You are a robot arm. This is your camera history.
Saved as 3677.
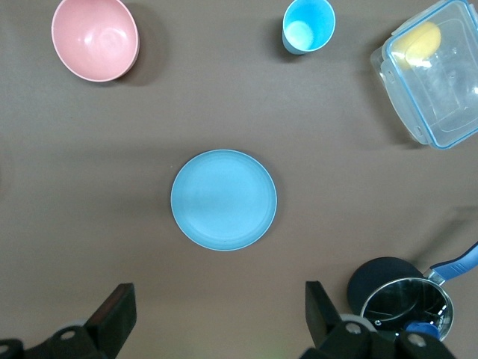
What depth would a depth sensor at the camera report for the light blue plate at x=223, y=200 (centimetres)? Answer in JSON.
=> {"answer_cm": 55.7}
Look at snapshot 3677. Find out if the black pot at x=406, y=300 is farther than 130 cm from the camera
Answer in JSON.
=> {"answer": false}
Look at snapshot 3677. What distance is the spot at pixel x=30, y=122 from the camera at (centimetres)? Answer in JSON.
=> {"answer_cm": 52.7}
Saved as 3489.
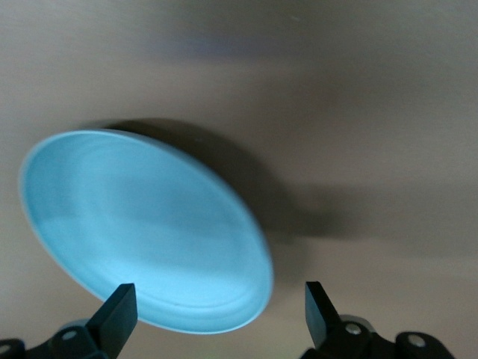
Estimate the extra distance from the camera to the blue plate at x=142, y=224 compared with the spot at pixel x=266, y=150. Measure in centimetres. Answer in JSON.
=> {"answer_cm": 5.7}
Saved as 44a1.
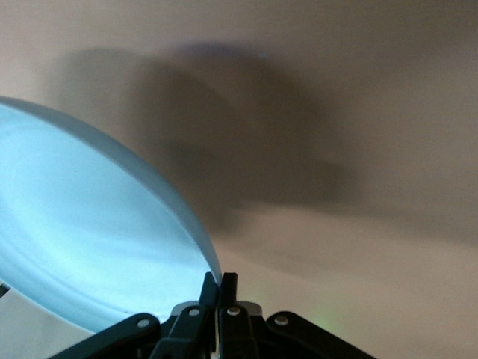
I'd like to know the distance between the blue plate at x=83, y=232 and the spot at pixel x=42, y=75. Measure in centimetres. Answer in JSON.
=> {"answer_cm": 12.5}
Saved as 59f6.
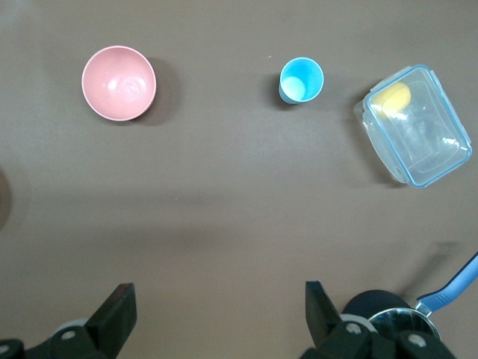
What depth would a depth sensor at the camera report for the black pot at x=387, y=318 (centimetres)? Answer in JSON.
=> {"answer_cm": 55.7}
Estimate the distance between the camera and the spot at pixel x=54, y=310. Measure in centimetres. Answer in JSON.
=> {"answer_cm": 60.0}
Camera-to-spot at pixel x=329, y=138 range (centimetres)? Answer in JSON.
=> {"answer_cm": 59.5}
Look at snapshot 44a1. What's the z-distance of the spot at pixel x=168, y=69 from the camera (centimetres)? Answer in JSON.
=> {"answer_cm": 16.3}
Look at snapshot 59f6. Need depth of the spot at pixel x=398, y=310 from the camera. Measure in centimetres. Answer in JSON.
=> {"answer_cm": 54.1}
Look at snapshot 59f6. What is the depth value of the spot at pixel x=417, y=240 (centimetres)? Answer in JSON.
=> {"answer_cm": 61.7}
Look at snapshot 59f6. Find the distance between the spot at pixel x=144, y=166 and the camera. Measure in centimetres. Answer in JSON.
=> {"answer_cm": 58.6}
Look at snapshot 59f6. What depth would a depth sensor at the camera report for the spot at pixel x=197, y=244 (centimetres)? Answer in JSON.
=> {"answer_cm": 59.9}
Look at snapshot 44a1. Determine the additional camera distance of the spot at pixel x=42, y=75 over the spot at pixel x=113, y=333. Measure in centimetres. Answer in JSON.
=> {"answer_cm": 11.3}
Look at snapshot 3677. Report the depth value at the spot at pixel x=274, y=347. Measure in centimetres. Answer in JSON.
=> {"answer_cm": 64.1}
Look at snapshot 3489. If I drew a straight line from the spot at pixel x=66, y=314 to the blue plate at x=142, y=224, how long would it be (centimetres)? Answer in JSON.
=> {"answer_cm": 24.2}
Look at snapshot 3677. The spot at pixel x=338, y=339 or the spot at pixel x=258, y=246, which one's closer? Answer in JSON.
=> {"answer": "spot at pixel x=338, y=339"}
